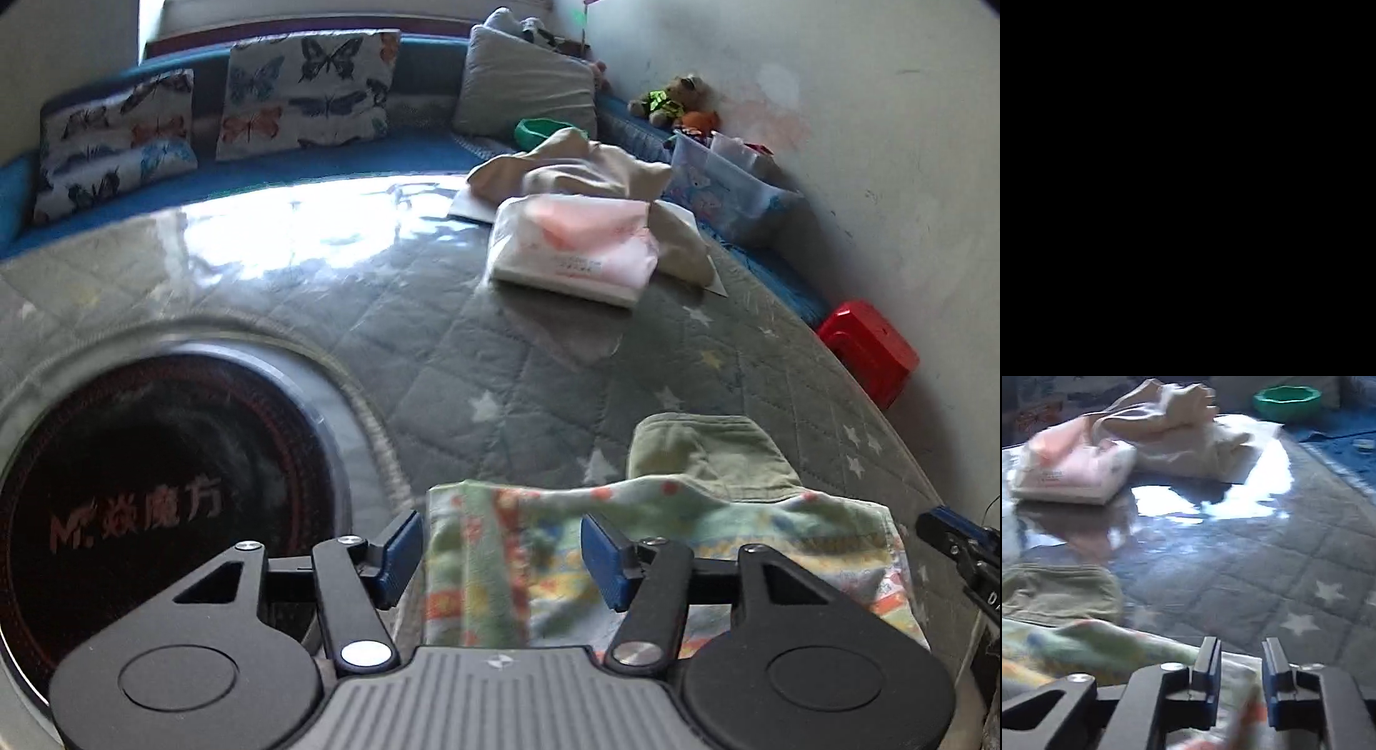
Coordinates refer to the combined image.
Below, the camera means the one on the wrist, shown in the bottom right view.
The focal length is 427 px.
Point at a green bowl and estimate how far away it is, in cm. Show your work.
Location: (1288, 400)
Edge pixels: (1253, 404), (1321, 404)
Size in the image = 1321 − 1253 = 68 px
Actual size ≈ 27.1 cm
Depth = focal length × actual size / size in the image = 427 × 27.1 / 68 = 170.2 cm
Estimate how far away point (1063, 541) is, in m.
0.351
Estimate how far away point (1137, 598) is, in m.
0.286
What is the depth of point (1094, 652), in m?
0.213
